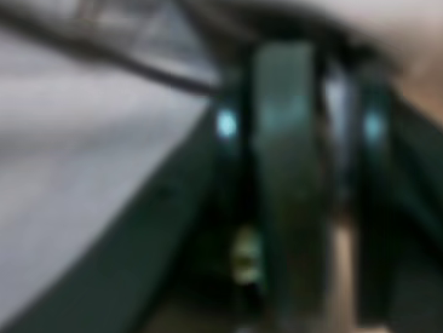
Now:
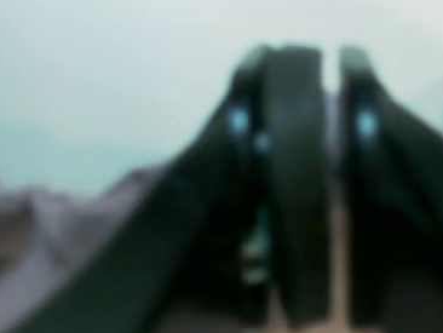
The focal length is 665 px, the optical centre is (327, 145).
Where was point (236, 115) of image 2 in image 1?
on the gripper
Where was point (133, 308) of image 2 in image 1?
on the gripper
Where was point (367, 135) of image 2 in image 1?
on the gripper
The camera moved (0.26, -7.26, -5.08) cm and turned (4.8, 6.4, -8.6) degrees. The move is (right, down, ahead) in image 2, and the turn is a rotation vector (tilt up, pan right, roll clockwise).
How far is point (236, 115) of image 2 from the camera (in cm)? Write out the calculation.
Match in image 1: it moves with the camera, so can't triangulate
Depth by eye: about 9.7 cm
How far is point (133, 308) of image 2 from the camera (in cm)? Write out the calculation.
Match in image 1: it moves with the camera, so can't triangulate
Depth by eye: about 6.7 cm
